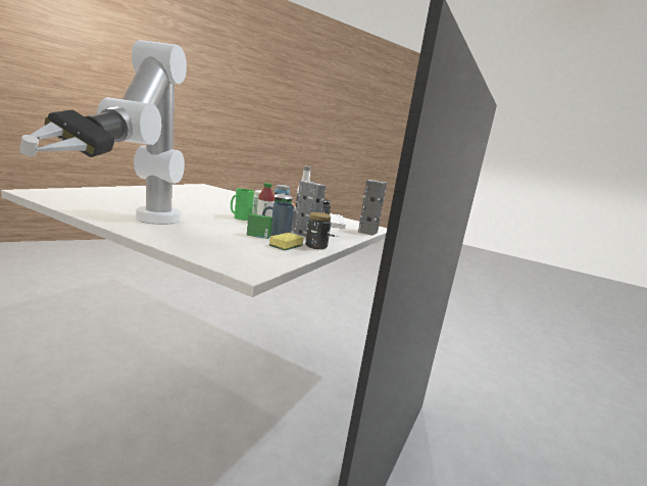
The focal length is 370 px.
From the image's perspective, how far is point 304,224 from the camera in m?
1.323

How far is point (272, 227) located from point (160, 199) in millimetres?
381

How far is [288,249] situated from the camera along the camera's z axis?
1140mm

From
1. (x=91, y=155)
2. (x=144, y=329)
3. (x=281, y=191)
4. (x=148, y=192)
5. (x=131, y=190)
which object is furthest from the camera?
(x=144, y=329)

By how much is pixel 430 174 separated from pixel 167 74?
85.2cm

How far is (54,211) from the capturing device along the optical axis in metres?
1.205

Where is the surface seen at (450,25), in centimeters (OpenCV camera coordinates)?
(21.1, -36.3, 61.1)

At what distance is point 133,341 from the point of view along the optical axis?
1.942 metres

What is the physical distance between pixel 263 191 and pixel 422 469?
1.226m

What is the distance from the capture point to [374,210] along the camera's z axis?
1481mm

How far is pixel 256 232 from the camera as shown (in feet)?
4.033

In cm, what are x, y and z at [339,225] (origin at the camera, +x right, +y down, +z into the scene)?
(6.5, -7.6, 154.7)

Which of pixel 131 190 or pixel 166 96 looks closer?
pixel 166 96

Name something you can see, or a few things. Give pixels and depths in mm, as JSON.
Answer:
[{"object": "box", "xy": [308, 204], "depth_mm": 1299}, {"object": "jar", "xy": [318, 231], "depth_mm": 1171}, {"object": "sponge", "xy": [286, 241], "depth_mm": 1122}]

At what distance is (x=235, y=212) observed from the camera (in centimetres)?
142.4

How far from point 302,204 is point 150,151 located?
52.4 cm

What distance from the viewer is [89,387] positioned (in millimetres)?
1575

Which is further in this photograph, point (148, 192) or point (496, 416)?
point (496, 416)
